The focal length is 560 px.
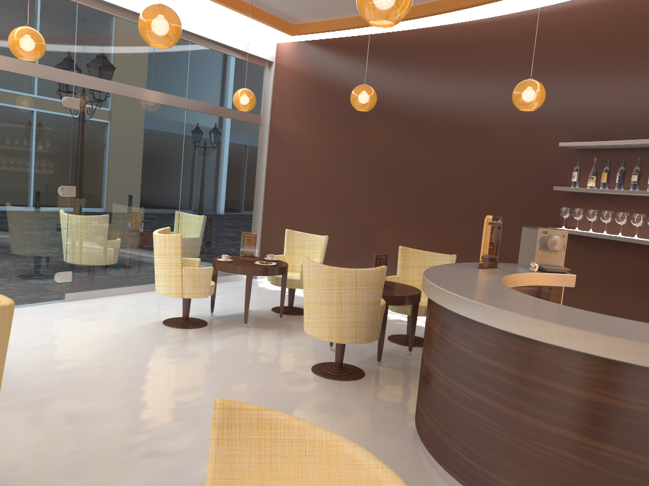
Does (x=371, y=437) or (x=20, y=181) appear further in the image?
(x=20, y=181)

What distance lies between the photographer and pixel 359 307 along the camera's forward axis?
4.58m

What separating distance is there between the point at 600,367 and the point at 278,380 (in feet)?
9.02

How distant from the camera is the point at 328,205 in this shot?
8.41 m

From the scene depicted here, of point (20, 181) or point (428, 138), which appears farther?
point (428, 138)

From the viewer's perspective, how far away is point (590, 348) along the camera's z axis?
2.44 metres

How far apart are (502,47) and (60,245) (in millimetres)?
5628

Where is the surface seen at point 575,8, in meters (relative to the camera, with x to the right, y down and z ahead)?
(2.62, -2.45, 5.87)

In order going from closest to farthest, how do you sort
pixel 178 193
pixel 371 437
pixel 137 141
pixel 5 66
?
pixel 371 437 < pixel 5 66 < pixel 137 141 < pixel 178 193

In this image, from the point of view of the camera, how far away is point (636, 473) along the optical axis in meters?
2.40

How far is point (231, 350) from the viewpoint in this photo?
531 cm

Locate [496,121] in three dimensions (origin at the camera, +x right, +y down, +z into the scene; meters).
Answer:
(2.03, -1.44, 6.64)

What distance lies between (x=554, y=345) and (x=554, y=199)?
12.5ft

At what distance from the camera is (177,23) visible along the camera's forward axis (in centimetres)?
390

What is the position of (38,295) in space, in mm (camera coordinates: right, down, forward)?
(-3216, 589, 6331)

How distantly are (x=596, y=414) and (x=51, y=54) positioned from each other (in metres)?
6.18

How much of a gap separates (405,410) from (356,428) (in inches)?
22.3

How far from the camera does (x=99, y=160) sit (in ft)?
22.1

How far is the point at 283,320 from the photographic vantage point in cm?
666

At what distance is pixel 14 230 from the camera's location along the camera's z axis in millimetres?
6014

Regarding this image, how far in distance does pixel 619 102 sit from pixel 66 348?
221 inches

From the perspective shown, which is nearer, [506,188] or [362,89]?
[362,89]

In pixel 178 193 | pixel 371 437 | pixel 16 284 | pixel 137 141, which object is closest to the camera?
pixel 371 437
